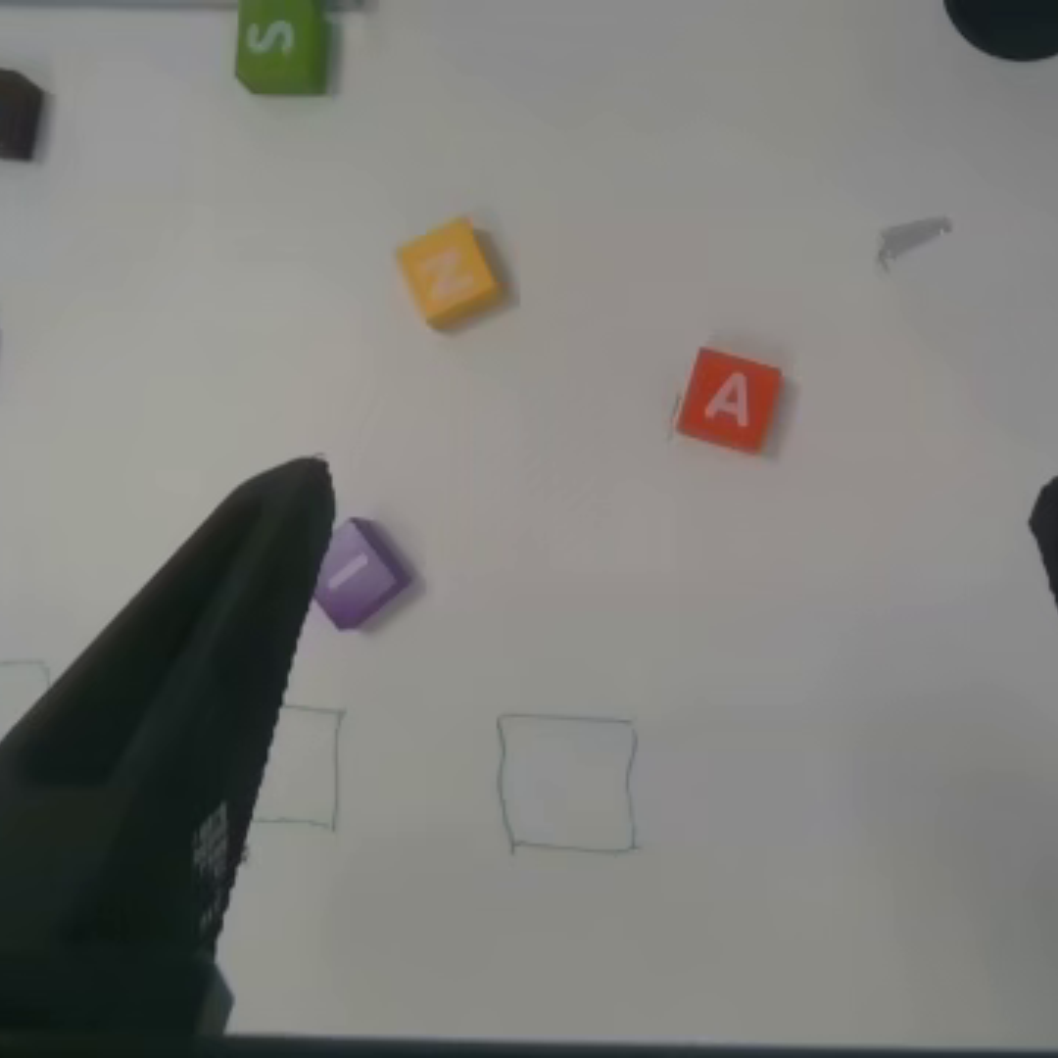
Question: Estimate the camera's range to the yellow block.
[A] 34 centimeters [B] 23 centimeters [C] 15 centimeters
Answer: [A] 34 centimeters

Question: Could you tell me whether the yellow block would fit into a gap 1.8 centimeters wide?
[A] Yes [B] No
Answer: [B] No

